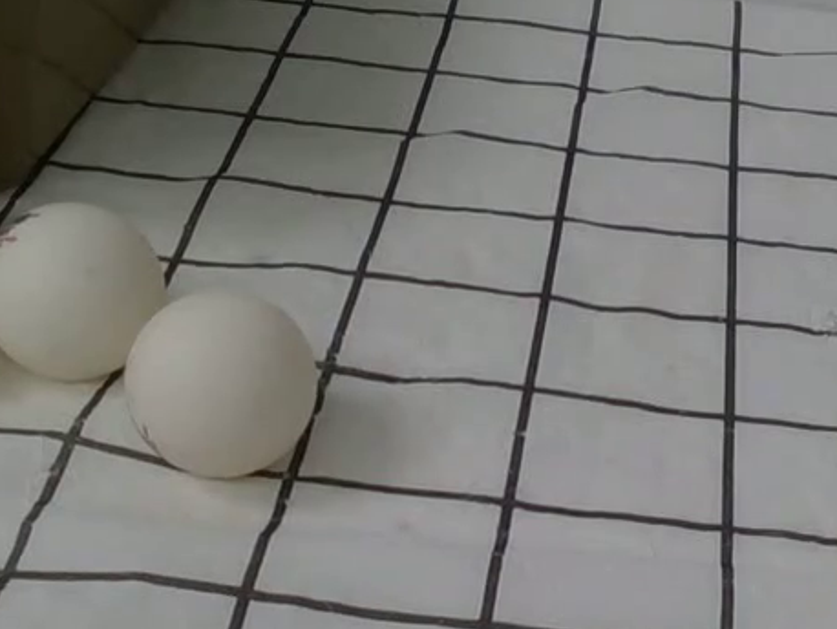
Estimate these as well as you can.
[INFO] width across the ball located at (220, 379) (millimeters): 39
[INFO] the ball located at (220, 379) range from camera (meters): 0.34
